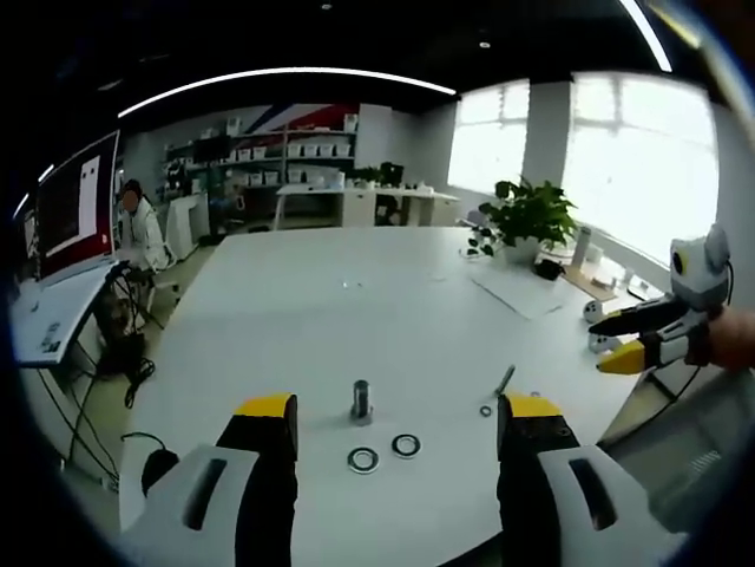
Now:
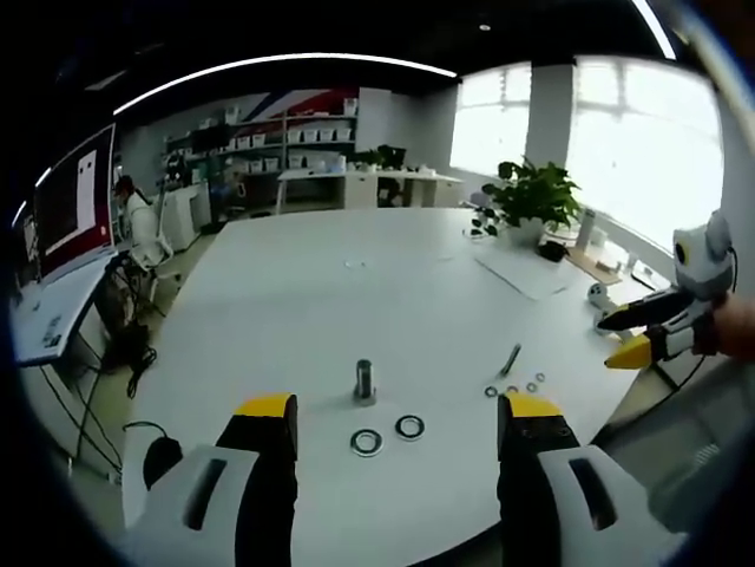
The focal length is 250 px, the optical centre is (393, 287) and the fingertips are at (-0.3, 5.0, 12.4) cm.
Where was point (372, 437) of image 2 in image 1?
[369, 455]
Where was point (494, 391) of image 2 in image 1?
[489, 411]
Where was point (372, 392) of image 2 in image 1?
[368, 412]
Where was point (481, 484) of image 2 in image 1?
[477, 499]
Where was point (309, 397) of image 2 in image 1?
[307, 414]
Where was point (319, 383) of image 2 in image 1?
[316, 401]
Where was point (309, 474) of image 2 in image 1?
[307, 487]
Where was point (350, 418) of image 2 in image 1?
[347, 437]
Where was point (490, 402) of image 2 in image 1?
[485, 419]
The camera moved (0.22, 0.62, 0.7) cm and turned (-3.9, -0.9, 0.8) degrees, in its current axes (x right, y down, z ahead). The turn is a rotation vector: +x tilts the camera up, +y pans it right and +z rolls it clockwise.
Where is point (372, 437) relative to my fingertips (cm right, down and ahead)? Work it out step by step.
In image 1: (369, 455)
Lens distortion: too large to triangulate
Depth by eye ≈ 25.2 cm
Right of the camera ≈ -2.4 cm
Down from the camera ≈ 17.3 cm
Offset = (right, down, depth) - fingertips = (-2.4, 17.3, 25.2) - (-0.3, 5.0, 12.4) = (-2.1, 12.3, 12.8) cm
Between the fingers? no
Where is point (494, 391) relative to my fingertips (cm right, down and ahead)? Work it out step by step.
In image 1: (489, 411)
Lens distortion: too large to triangulate
Depth by eye ≈ 31.6 cm
Right of the camera ≈ 14.5 cm
Down from the camera ≈ 14.9 cm
Offset = (right, down, depth) - fingertips = (14.5, 14.9, 31.6) - (-0.3, 5.0, 12.4) = (14.8, 9.9, 19.2) cm
Between the fingers? no
